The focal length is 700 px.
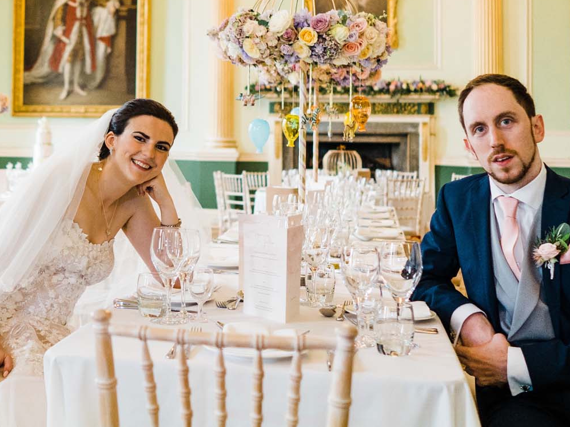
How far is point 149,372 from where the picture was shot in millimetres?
1255

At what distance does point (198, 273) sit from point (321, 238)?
46 centimetres

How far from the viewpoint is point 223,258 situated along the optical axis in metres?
2.83

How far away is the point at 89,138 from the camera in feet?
7.63

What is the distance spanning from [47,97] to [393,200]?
511cm

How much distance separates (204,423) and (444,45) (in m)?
8.10

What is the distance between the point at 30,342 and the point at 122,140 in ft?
2.30

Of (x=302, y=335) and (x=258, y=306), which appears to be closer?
(x=302, y=335)

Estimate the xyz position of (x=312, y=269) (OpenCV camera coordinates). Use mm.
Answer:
(83, 171, 2185)

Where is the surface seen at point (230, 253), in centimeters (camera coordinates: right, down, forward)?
(-23, 17, 296)

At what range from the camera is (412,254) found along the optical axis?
191cm

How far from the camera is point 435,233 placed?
2.17 meters

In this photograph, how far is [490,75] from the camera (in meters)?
1.89

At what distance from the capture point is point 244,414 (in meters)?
1.52

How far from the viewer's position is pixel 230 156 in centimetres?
913

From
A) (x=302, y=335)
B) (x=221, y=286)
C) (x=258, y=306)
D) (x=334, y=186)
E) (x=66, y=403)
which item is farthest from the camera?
(x=334, y=186)

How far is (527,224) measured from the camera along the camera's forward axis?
1.94m

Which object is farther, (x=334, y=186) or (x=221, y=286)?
(x=334, y=186)

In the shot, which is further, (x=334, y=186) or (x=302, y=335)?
(x=334, y=186)

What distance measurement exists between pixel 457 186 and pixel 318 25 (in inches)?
36.2

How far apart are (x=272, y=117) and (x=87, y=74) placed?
2649mm

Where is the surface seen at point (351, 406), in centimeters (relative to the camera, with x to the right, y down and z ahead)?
(14, 40, 148)

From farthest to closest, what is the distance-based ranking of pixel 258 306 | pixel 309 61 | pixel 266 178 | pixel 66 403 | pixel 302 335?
pixel 266 178 > pixel 309 61 > pixel 258 306 > pixel 66 403 > pixel 302 335
